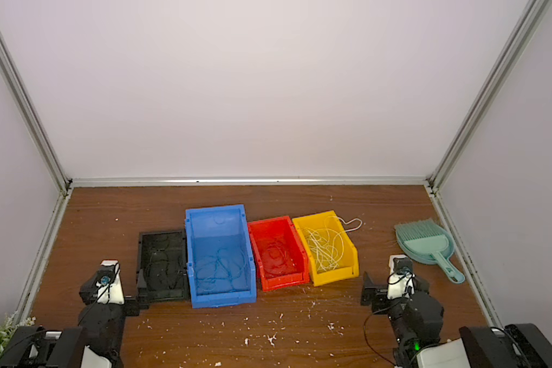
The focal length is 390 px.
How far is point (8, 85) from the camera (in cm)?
97.7
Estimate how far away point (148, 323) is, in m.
0.944
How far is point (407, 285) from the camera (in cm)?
79.9
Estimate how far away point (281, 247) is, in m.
1.055
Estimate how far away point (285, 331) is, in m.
0.925
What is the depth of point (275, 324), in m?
0.939
